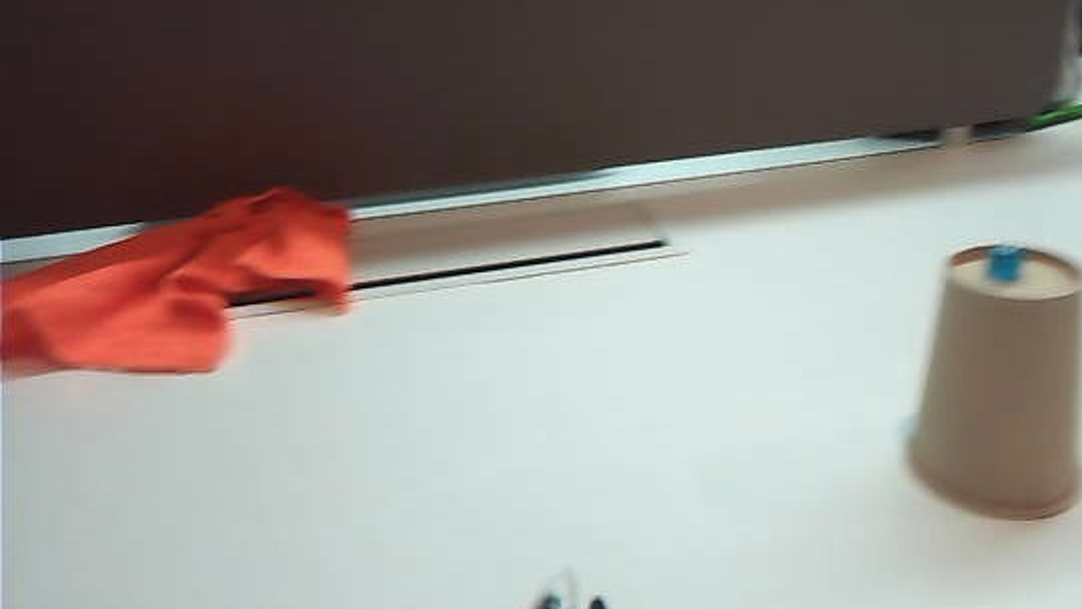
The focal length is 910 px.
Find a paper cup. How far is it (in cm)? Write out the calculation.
Location: (1000, 381)
Opposite edges: (991, 516), (1009, 248)
Span in pixels = √((1009 - 991)² + (516 - 248)²) = 269 px
Real span ≈ 10.7 cm
Distance = focal length × real span / span in pixels = 910 × 10.7 / 269 = 36.2 cm
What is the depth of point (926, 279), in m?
0.57
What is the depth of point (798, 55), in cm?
72.8
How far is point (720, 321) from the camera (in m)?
0.53
